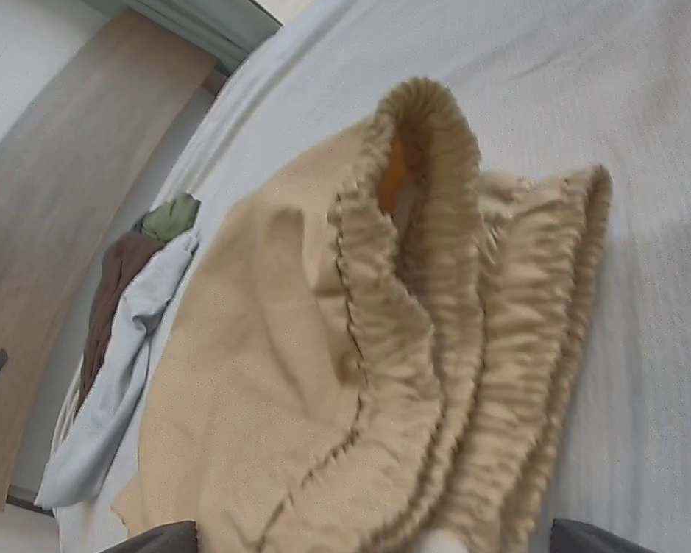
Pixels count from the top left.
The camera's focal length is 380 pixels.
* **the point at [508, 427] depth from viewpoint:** 8 cm
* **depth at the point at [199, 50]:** 125 cm
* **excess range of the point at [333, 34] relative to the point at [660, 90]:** 39 cm
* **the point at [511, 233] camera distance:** 10 cm
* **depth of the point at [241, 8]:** 111 cm
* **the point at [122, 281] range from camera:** 53 cm
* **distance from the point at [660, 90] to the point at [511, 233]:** 9 cm
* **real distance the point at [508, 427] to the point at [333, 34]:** 56 cm
